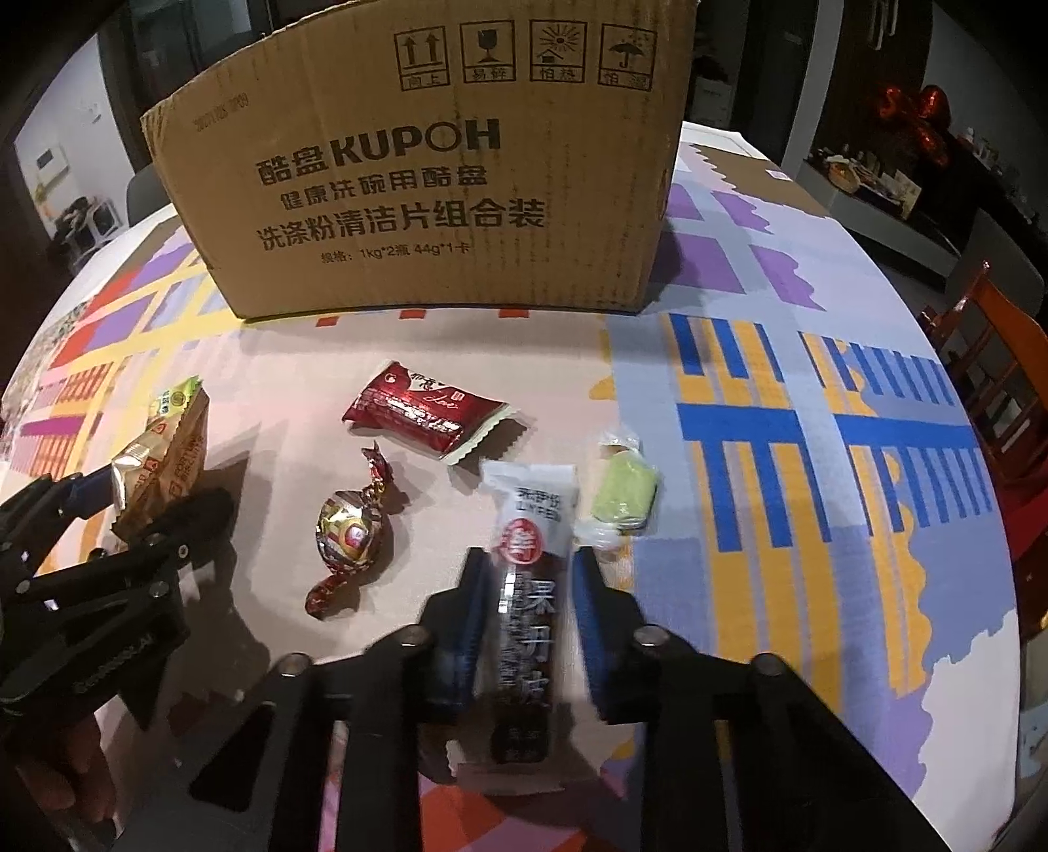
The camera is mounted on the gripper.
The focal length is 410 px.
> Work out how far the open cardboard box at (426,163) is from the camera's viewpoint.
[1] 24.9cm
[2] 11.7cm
2
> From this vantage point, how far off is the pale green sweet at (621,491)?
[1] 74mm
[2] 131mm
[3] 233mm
2
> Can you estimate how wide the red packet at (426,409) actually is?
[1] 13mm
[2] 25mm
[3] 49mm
2
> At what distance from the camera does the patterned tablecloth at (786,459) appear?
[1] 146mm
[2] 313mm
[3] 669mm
1
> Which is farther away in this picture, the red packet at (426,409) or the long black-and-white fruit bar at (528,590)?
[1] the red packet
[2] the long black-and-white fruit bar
1
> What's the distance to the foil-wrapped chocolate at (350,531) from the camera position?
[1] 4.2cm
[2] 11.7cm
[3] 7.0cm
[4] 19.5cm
2
